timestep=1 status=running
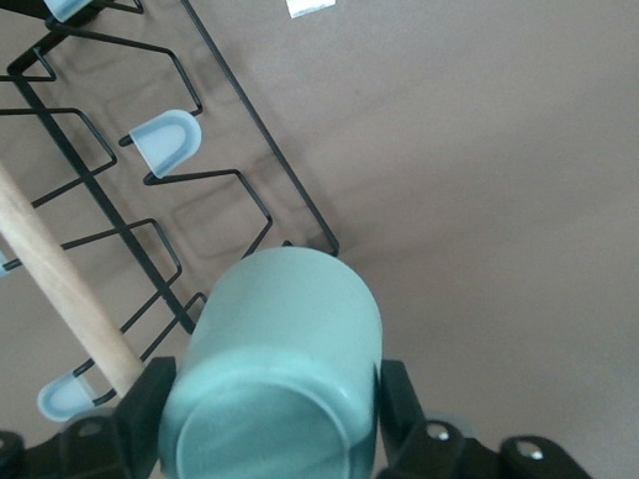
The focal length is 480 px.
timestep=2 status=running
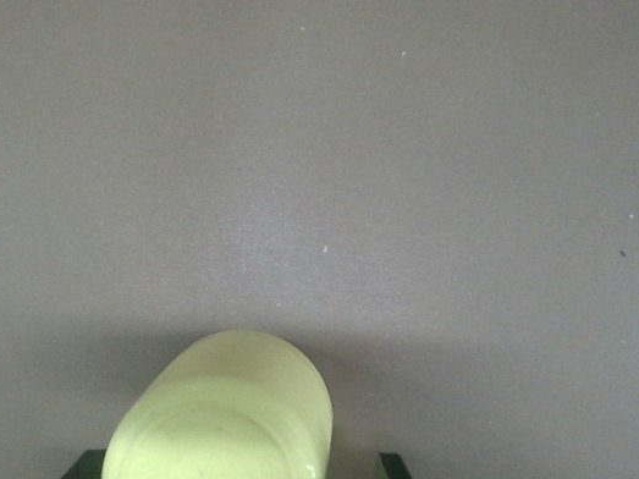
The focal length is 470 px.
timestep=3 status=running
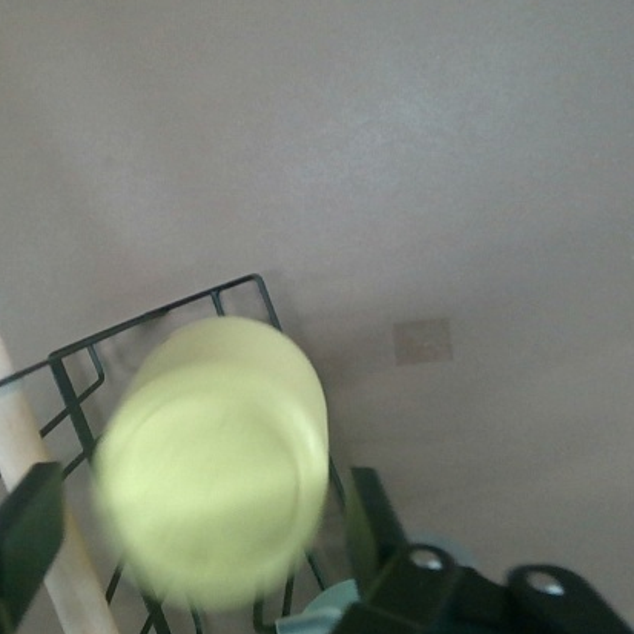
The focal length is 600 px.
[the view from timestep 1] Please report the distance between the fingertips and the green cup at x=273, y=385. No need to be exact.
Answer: Measured from the fingertips, the green cup at x=273, y=385 is 42 mm away.
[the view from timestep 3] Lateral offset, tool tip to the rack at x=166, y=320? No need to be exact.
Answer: The side offset from the fingertips to the rack at x=166, y=320 works out to 34 mm to the left.
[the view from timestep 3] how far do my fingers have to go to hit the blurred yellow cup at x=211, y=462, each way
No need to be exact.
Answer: Reaching the blurred yellow cup at x=211, y=462 means the fingers travel 1 mm to the right, 9 mm up and 2 mm back.
